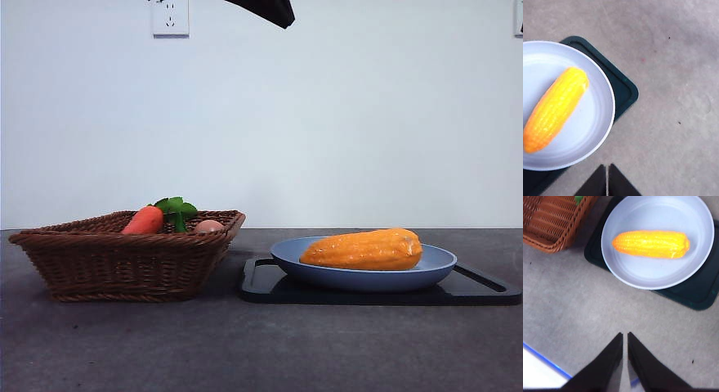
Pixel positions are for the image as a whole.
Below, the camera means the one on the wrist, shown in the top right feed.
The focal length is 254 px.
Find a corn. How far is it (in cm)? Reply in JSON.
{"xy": [555, 108], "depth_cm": 34.2}
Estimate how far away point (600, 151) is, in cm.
37.9
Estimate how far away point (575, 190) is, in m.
0.346
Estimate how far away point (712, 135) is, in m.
0.441
